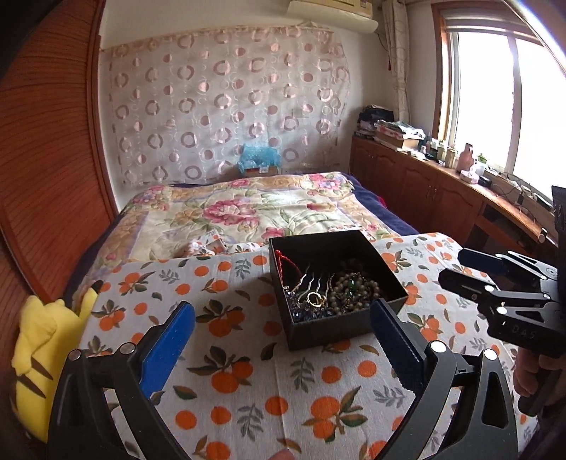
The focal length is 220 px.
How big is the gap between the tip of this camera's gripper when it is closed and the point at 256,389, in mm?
115

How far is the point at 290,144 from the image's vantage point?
75.95 inches

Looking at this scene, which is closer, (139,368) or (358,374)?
(139,368)

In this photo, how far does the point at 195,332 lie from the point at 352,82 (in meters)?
2.354

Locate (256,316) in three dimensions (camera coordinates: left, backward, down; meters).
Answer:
(0.031, -0.241, 0.088)

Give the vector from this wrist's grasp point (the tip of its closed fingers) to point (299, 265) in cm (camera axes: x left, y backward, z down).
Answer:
(-2.2, -15.8, -0.2)

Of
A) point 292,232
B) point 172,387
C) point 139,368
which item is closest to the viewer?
point 139,368

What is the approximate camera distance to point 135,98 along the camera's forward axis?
127.5 cm

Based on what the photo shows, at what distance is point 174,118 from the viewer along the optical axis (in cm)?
151.4

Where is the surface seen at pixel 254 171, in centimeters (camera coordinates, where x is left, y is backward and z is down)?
(24.5, -179.9, -59.8)

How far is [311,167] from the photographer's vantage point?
207.2 centimetres

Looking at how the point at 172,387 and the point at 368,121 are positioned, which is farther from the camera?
the point at 368,121

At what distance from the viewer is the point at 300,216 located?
1.000 m

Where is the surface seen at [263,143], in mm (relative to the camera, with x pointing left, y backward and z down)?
(178, -1899, -908)

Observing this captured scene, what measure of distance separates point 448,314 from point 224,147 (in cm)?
199.8

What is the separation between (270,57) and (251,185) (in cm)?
128.5

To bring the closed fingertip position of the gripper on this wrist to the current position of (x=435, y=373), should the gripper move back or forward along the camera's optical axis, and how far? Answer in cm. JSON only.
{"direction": "back", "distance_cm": 8.3}

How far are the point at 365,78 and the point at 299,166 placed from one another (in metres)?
1.224

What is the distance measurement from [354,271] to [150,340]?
25.3cm

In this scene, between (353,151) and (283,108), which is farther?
(353,151)

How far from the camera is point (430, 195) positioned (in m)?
1.243

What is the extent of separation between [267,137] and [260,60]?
762 mm

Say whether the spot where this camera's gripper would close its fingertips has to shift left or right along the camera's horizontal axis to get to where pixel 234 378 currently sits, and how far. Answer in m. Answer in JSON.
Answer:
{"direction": "left", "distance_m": 0.046}

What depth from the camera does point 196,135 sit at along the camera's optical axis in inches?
65.47

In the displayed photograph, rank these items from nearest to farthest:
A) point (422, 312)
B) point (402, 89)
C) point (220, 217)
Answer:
point (422, 312)
point (220, 217)
point (402, 89)

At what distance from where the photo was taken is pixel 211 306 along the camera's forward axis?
0.819ft

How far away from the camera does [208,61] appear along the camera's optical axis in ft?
4.258
